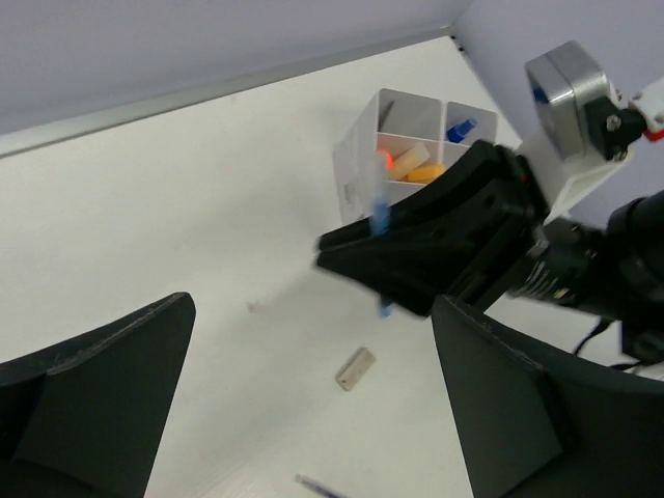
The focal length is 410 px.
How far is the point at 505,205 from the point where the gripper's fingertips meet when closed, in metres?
0.107

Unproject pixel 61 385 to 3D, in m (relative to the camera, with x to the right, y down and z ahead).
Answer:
(-0.051, 0.025, 0.077)

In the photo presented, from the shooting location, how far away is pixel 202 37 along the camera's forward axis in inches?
18.02

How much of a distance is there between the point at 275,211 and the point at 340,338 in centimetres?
17.7

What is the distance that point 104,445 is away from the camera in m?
0.091

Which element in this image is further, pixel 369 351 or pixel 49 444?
pixel 369 351

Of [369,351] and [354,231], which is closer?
[354,231]

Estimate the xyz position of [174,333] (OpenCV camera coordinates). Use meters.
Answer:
(-0.050, 0.026, 0.133)

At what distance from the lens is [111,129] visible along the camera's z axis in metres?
0.454

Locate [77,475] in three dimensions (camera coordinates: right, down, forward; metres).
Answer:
(-0.051, 0.045, 0.082)

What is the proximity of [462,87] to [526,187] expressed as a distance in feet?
2.070

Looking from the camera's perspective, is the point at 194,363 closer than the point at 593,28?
Yes

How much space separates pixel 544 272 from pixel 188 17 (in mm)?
414

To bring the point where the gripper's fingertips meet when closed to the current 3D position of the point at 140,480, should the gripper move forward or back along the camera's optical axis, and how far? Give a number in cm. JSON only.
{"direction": "back", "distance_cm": 4.0}

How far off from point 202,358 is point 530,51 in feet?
2.548

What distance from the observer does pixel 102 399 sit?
9.0 centimetres

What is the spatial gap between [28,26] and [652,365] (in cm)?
52.6

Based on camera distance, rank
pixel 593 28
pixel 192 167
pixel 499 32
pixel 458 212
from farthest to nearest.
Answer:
pixel 499 32
pixel 593 28
pixel 192 167
pixel 458 212

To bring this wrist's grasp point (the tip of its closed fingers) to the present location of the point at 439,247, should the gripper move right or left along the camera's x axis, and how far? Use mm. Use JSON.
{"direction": "right", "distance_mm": 65}

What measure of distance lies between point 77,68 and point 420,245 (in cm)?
39.1

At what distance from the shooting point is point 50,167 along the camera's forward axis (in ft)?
1.362

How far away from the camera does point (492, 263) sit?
0.213m

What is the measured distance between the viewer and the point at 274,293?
0.476m

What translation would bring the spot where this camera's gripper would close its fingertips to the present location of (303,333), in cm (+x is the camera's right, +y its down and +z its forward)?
(-2.3, 7.4, 32.6)

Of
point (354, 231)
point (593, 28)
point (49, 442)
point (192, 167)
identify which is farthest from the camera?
point (593, 28)

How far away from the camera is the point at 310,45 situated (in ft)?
1.971

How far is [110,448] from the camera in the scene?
9.4 centimetres
